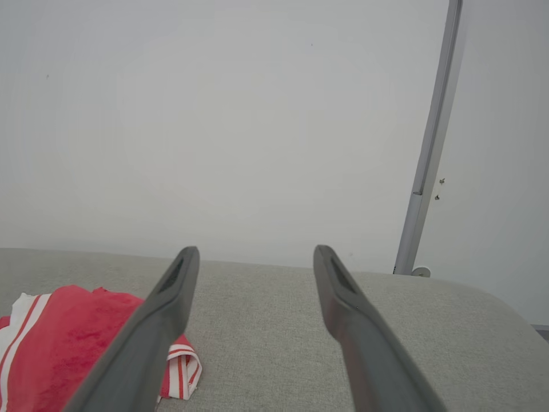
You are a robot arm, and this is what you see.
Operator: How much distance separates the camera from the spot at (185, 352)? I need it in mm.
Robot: 271 millimetres
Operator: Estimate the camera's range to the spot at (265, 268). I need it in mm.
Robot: 516 millimetres
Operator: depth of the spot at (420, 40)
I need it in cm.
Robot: 52.4 centimetres
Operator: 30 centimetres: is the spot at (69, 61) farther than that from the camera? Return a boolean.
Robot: True
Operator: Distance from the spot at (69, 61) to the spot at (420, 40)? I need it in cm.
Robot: 67.1 centimetres
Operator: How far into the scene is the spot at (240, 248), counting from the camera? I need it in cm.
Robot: 66.8 centimetres
